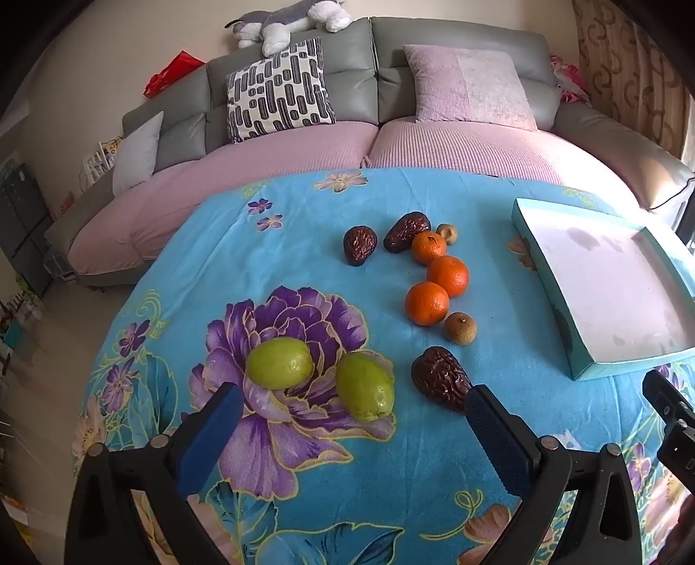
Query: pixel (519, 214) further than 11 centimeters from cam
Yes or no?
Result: Yes.
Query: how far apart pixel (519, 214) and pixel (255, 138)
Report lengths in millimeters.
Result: 840 millimeters.
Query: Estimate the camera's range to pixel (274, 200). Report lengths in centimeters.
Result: 39.1 centimeters.
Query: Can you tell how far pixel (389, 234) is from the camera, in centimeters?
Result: 28.1 centimeters.
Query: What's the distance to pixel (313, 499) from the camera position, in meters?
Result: 0.138 meters.
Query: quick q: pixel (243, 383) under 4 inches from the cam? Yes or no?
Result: No.
